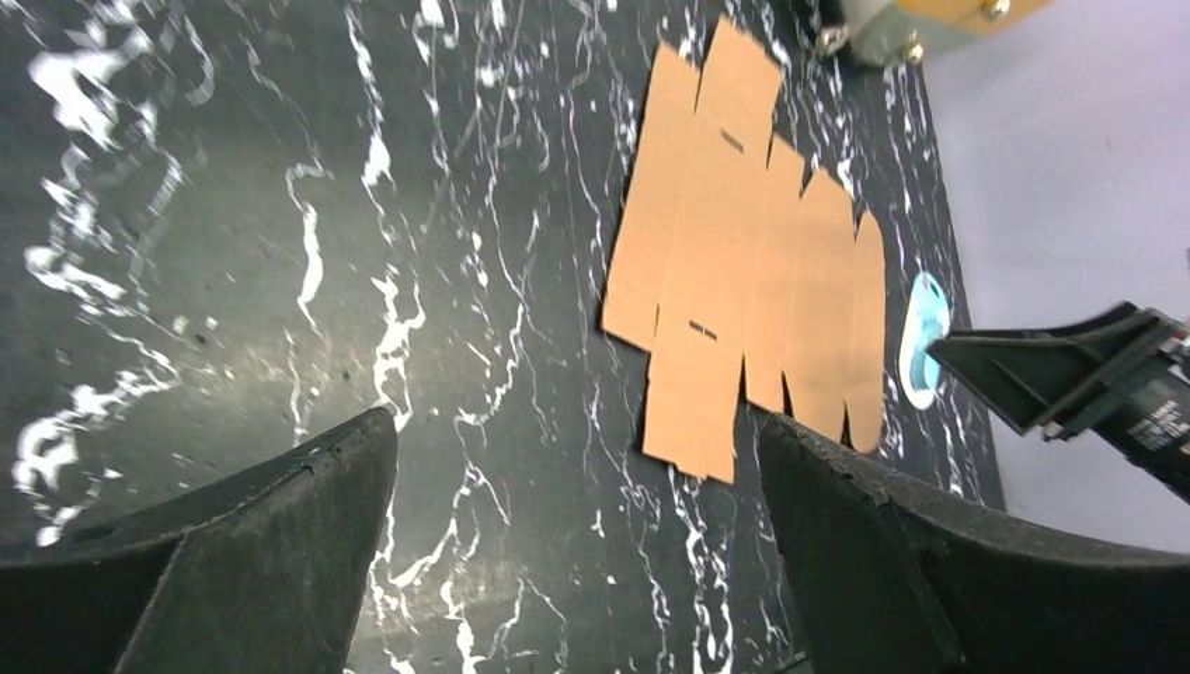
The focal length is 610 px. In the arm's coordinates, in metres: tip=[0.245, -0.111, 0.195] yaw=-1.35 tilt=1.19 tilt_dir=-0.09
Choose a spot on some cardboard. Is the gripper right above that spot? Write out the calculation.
Cardboard: pixel (733, 301)
Spot straight below the gripper: (348, 441)
Gap right in the picture ≈ 0.284 m
Gap up in the picture ≈ 0.118 m
Picture right, in the arm's axes = (cos(yaw), sin(yaw)) = (cos(-1.35), sin(-1.35)) = (0.219, -0.976)
Picture up, in the arm's axes = (-sin(yaw), cos(yaw)) = (0.976, 0.219)
Move = gap right × picture right + gap up × picture up = 0.284 × (0.219, -0.976) + 0.118 × (0.976, 0.219) = (0.177, -0.251) m
Goal = tip + move = (0.245, -0.111) + (0.177, -0.251) = (0.422, -0.362) m
Length of the move = √(0.177² + (-0.251)²) = 0.307 m
Lined up (within 0.02 m)? 0.307 ≥ 0.02, so no
